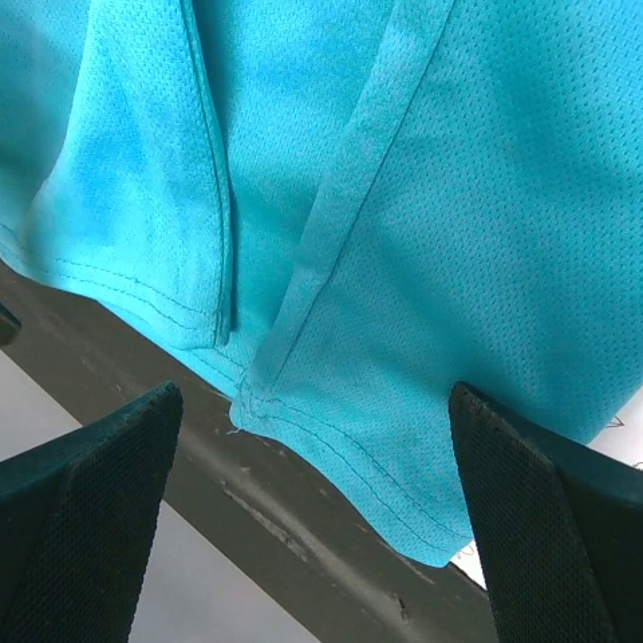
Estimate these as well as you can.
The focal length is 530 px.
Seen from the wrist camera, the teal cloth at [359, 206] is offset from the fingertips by 0.011 metres right.
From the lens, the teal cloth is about 0.127 metres away.
